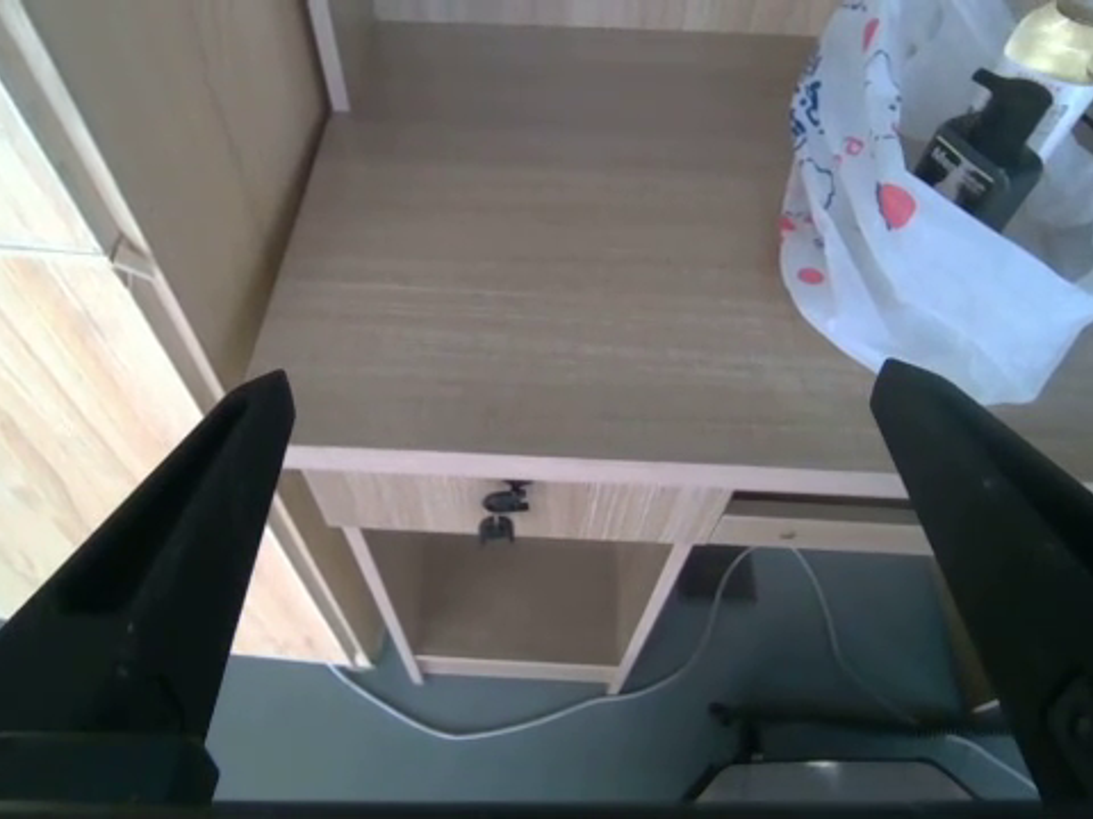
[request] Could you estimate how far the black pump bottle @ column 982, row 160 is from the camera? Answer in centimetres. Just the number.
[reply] 44.8
